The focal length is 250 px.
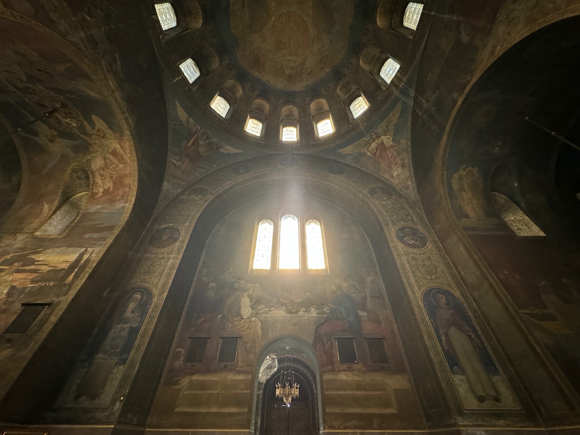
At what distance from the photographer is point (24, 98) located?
6656 millimetres

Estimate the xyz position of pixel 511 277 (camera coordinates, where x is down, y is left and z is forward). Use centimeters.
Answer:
(152, -563, 648)

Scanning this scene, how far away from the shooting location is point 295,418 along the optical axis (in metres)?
10.2

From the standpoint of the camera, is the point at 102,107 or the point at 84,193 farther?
the point at 84,193

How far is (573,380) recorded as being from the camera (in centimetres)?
493

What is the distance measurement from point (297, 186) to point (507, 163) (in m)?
7.61

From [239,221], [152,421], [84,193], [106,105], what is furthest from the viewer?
[239,221]

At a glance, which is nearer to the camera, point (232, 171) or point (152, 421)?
point (152, 421)

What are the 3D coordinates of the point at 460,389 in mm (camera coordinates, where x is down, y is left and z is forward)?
(3664, -3619, 5410)

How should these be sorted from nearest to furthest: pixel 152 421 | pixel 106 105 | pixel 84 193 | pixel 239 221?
pixel 152 421 → pixel 106 105 → pixel 84 193 → pixel 239 221

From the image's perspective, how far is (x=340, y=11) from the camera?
1195 cm

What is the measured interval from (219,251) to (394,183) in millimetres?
7316

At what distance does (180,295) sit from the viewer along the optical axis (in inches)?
313

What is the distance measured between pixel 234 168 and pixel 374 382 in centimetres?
926

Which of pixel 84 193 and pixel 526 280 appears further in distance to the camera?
pixel 84 193

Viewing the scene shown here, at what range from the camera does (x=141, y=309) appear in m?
6.82

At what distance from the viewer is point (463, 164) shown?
317 inches

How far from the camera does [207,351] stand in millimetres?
7301

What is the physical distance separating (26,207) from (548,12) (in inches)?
550

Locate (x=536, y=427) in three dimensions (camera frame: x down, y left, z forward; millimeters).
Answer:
(4007, -4705, 4859)

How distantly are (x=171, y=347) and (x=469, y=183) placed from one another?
10.3 metres

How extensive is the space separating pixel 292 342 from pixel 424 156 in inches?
297

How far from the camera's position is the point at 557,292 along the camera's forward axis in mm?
6285
